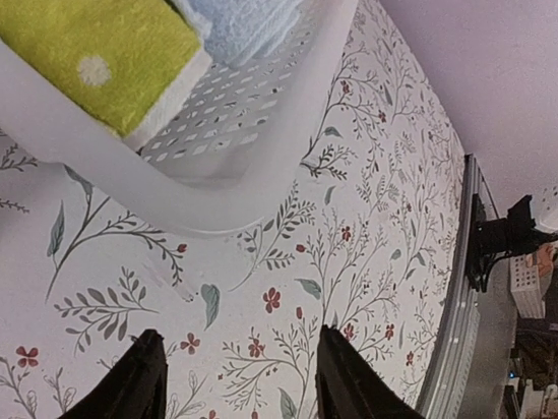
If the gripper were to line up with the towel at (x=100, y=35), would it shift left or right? Left.
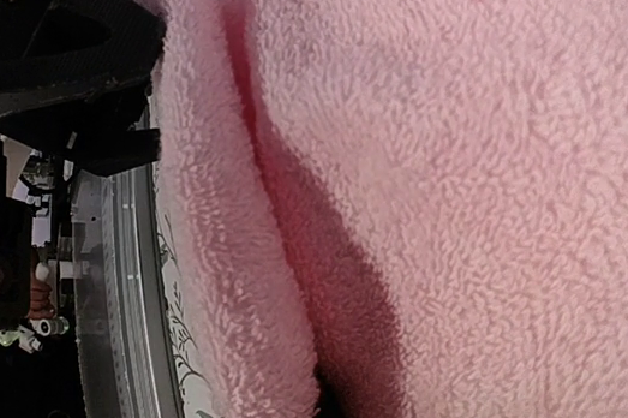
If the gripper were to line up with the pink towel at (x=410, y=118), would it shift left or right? Right.
